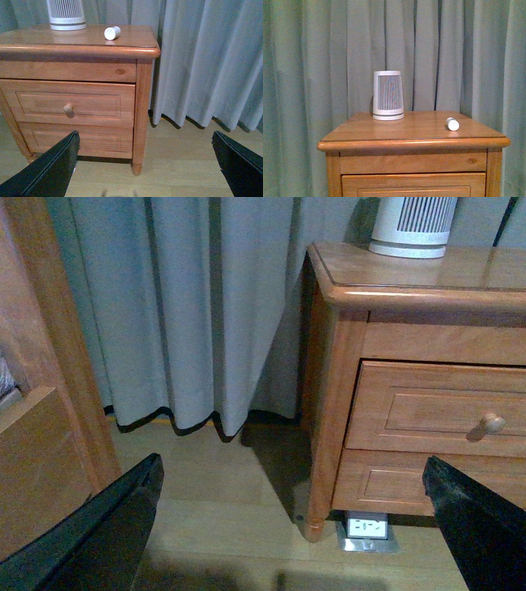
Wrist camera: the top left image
**Question:** Could you estimate how far the medicine bottle at (111, 32) is from the camera (m)? Digits only.
**Answer:** 0.417

**Question:** Let's figure out how wide the medicine bottle at (111, 32) is. I need it in m. Digits only.
**Answer:** 0.029

**Question:** I'd like to know the distance between the ribbed cylinder at (66, 17) and the drawer at (70, 104). I need it in m. Digits only.
**Answer:** 0.311

